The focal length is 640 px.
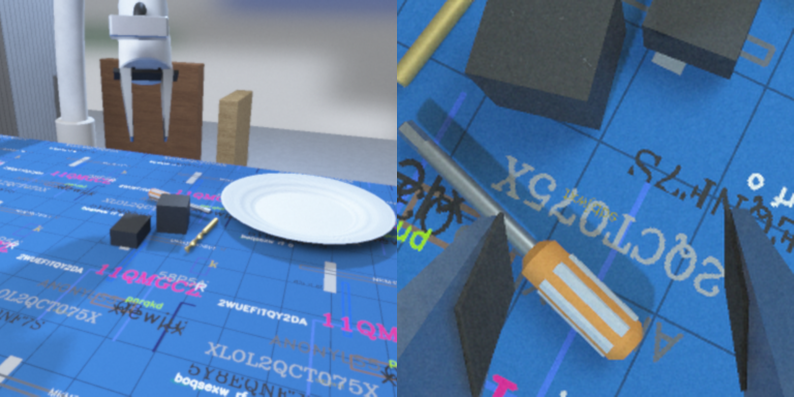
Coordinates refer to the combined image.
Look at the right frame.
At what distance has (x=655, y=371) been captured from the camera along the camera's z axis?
0.205 metres

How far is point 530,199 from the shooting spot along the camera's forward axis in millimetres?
216

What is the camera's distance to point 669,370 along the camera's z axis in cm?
20.5

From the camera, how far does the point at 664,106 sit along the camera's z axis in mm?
215

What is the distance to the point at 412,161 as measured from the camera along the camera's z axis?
22.2cm

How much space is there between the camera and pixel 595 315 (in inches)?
7.65

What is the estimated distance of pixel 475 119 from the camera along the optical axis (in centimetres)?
22.2

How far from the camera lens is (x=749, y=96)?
8.36 inches
